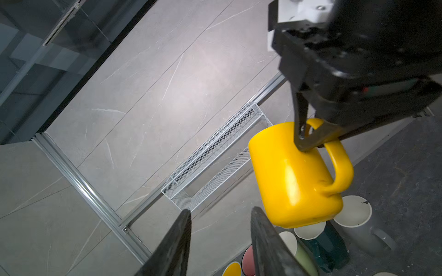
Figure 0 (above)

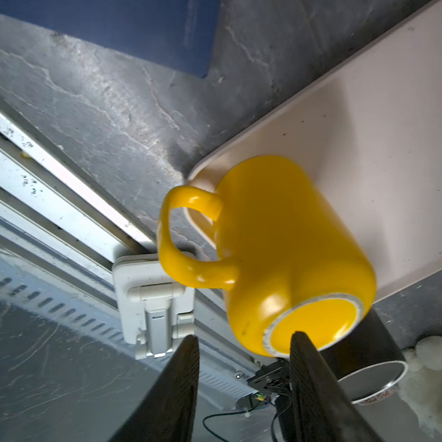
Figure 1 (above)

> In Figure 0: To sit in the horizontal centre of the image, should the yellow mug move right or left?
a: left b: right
a: left
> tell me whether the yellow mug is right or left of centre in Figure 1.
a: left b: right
b: right
